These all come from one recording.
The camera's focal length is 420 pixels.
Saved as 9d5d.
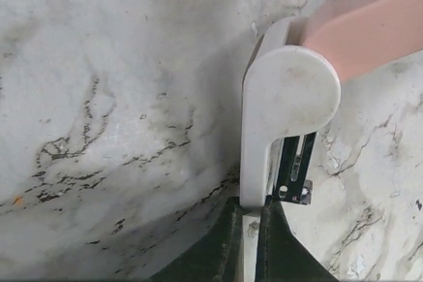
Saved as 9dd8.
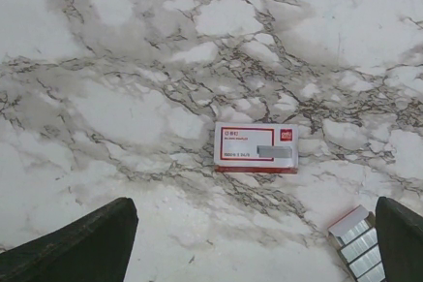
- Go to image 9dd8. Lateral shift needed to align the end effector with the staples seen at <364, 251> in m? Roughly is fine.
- Right by 0.08m
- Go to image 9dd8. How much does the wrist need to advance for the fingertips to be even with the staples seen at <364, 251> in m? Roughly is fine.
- Around 0.08m
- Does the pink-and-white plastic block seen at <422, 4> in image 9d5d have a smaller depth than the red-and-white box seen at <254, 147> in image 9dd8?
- Yes
